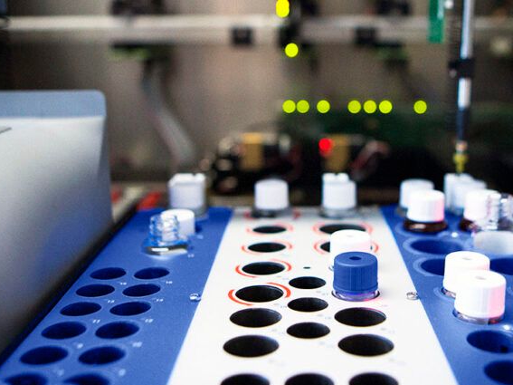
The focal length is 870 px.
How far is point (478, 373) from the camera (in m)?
0.23
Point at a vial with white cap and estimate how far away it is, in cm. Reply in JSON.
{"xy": [479, 296], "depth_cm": 25.7}
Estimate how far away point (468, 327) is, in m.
0.26
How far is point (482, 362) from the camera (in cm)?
23.9
